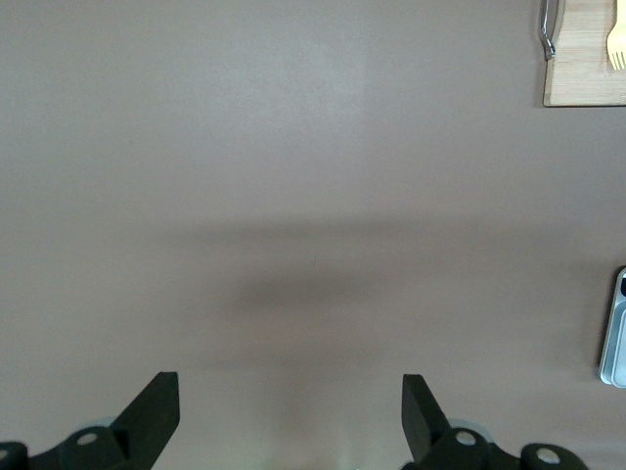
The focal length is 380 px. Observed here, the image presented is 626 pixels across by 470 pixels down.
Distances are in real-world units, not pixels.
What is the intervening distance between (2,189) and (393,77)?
21.77 inches

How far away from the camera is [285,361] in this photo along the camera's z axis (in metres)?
0.605

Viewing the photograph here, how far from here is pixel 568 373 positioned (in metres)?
0.636

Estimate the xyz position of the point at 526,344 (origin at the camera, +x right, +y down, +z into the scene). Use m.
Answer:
(0.346, 0.172, 0.617)

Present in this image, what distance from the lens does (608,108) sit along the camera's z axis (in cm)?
52.6

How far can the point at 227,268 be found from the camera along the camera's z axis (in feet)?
1.838

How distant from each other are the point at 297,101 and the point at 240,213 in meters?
0.173

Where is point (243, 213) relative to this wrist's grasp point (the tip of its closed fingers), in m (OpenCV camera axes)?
(-0.094, -0.098, 0.376)

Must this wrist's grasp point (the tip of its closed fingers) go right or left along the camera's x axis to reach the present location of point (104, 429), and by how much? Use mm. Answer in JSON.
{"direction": "left", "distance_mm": 50}

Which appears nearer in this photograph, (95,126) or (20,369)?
(95,126)

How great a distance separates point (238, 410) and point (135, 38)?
22.32 inches

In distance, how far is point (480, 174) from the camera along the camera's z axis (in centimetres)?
54.1

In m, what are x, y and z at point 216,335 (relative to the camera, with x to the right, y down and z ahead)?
(-0.154, 0.149, 0.587)

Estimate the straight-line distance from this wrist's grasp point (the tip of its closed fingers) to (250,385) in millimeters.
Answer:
491

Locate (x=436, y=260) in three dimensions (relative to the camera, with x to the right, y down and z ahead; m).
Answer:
(0.182, 0.033, 0.573)

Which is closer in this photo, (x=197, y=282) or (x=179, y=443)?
(x=197, y=282)

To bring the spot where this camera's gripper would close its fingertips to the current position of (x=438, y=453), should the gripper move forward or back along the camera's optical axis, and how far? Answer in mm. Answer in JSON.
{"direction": "back", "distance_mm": 63}

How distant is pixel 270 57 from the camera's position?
0.488 meters

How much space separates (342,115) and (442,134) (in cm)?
14.2

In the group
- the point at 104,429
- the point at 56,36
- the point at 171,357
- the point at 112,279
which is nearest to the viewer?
the point at 104,429

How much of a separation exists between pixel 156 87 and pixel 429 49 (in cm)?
36.2

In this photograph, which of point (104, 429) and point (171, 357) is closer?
point (104, 429)

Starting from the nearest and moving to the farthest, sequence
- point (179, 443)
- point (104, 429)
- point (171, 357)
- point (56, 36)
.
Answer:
point (104, 429) < point (56, 36) < point (171, 357) < point (179, 443)

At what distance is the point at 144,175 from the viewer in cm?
52.0

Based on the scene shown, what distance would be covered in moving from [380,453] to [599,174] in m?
0.570

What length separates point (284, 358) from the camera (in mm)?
604

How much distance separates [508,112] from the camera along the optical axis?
1.707ft
